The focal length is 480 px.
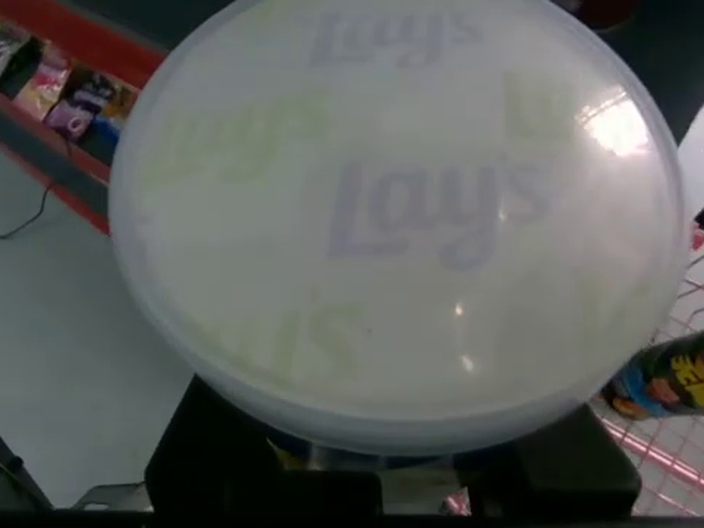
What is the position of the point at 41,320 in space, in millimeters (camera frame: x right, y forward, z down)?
(-883, 1316, 161)

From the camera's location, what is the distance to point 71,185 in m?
1.379

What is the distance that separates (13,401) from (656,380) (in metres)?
1.438

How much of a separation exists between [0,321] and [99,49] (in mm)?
1303

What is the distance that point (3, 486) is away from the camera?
1.249 feet

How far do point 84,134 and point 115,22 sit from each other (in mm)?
628

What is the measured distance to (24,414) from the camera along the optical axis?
3.975ft

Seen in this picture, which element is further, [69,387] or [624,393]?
[69,387]

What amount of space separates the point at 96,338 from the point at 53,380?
154 mm

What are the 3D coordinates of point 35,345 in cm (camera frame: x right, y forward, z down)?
(-88.2, 128.9, 22.8)

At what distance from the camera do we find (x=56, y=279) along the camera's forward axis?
4.469 ft

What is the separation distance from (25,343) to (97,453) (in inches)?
15.92

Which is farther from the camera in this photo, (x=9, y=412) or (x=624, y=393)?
(x=9, y=412)

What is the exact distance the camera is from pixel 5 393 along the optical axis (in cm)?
124.1

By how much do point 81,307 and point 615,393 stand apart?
51.67 inches

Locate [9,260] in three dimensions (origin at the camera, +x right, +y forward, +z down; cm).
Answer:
(-105.1, 141.2, -1.1)

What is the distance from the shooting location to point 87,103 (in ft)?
2.981

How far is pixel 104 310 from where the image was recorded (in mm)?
1297

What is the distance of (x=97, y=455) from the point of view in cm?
114.8

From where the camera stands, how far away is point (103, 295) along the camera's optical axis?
131.5cm
